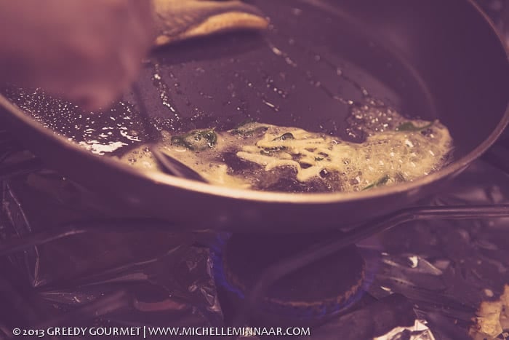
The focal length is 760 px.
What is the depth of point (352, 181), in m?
0.406
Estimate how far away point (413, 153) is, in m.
0.435
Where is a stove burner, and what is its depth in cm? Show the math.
Pixel: (298, 285)
Edge pixels: (222, 263), (362, 291)
Apparent size = √((362 − 222)² + (291 − 263)²) = 143 px
Physical size ≈ 7.1 cm
Distance from the camera = focal length × physical size / apparent size = 760 × 7.1 / 143 = 37.7 cm
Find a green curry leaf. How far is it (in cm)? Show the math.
Pixel: (196, 140)
Edge pixels: (171, 141), (217, 138)
Apparent size = √((217 − 171)² + (141 − 138)²) = 46 px
Physical size ≈ 2.4 cm
Distance from the camera = focal length × physical size / apparent size = 760 × 2.4 / 46 = 39.7 cm
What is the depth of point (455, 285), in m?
0.418
